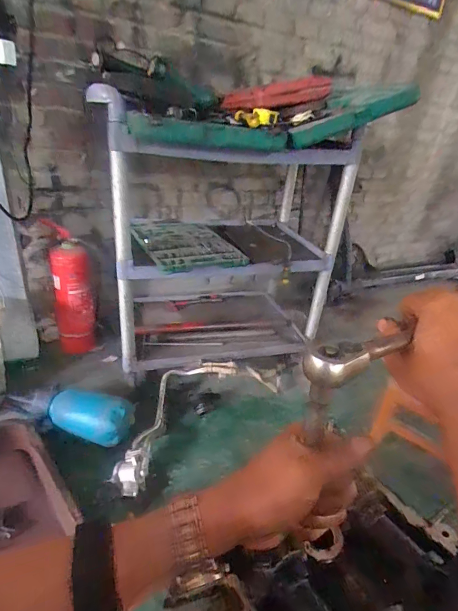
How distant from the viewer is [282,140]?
3.082 ft

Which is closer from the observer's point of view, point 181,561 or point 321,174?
point 181,561

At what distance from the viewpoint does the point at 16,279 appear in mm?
1036

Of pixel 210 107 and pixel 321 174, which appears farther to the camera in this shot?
pixel 321 174

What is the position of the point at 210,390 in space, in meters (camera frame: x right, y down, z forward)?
(-0.059, 0.275, 1.152)

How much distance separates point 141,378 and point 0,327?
1.480 feet

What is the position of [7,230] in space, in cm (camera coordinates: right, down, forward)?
(-59.6, -20.1, 95.5)

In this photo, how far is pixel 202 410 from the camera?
111.4cm

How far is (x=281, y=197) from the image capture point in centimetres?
151.3

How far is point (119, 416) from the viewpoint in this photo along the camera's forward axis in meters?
0.95

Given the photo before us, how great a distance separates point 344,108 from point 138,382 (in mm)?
1032

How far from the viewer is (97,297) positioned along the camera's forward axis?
121.4 centimetres

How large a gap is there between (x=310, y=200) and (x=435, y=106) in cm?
75.1

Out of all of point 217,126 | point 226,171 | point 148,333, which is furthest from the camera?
point 226,171

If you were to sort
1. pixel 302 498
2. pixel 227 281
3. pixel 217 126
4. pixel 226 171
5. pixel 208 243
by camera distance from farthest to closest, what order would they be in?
pixel 227 281 > pixel 226 171 > pixel 208 243 > pixel 217 126 > pixel 302 498

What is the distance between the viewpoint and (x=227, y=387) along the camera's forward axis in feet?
3.80

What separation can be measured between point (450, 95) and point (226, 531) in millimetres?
2099

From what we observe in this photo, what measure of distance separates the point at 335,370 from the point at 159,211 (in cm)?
134.0

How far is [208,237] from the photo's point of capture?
1.12 meters

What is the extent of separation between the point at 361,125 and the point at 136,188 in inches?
31.12

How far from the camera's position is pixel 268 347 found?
1.26 metres

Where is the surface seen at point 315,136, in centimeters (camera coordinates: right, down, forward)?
(22.8, -44.7, 93.9)

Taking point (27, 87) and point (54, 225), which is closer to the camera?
point (27, 87)
